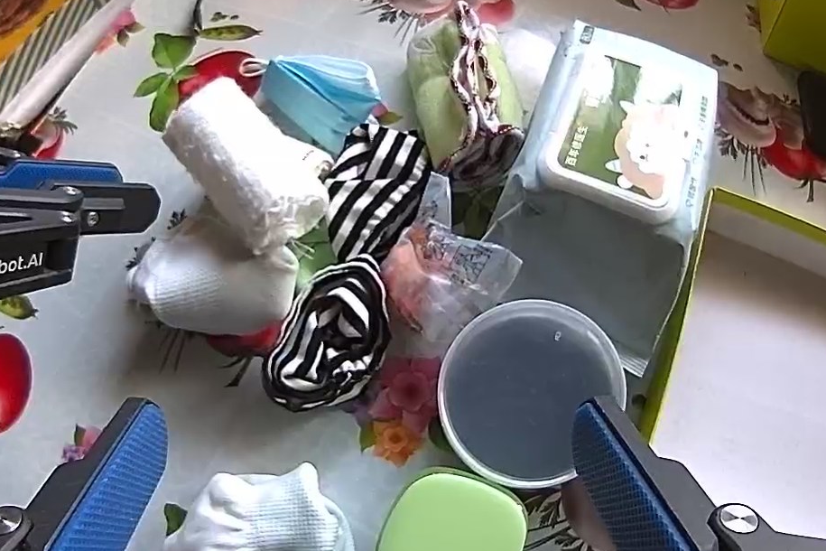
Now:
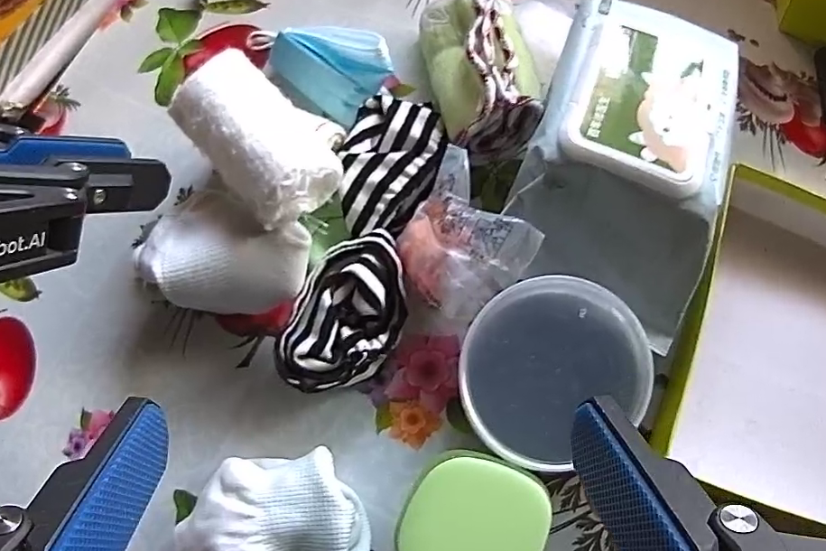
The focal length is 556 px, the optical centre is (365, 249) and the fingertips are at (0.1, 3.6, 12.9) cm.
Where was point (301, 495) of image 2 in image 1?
[286, 510]
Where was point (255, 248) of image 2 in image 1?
[244, 272]
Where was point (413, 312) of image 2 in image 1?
[396, 335]
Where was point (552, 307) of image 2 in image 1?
[528, 330]
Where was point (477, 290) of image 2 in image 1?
[458, 314]
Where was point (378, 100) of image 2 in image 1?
[365, 128]
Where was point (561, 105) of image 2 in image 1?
[541, 134]
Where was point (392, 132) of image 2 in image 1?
[377, 160]
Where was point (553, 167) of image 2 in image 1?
[531, 195]
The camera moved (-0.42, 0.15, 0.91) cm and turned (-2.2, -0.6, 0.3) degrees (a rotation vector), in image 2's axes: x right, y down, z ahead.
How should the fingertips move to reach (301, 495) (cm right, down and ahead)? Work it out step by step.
In image 1: (286, 510)
Lens distortion: too large to triangulate
Depth by eye: about 20.1 cm
Right of the camera: about -2.5 cm
Down from the camera: about 9.6 cm
From the fingertips = (right, down, depth) - fingertips = (-2.5, 9.6, 20.1) - (0.1, 3.6, 12.9) = (-2.6, 6.0, 7.2) cm
If I closed now, would that point be between the fingertips? no
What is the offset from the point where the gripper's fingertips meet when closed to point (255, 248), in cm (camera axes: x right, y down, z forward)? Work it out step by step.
In image 1: (244, 272)
Lens distortion: small
With the camera's turn undone = (244, 272) rotated by (2.2, 0.6, -0.3) degrees = (250, 251)
Shift in x = 250 - 255 = -5 px, too small to triangulate
Depth by eye: about 23.9 cm
Right of the camera = (x - centre x) * depth / focal length = (255 - 365) * 23.9 / 556 = -4.7 cm
Down from the camera = (y - centre y) * depth / focal length = (248 - 249) * 23.9 / 556 = 0.0 cm
From the fingertips = (right, down, depth) - fingertips = (-4.7, 0.0, 23.9) - (0.1, 3.6, 12.9) = (-4.8, -3.6, 11.0) cm
If I closed now, would that point be between the fingertips? no
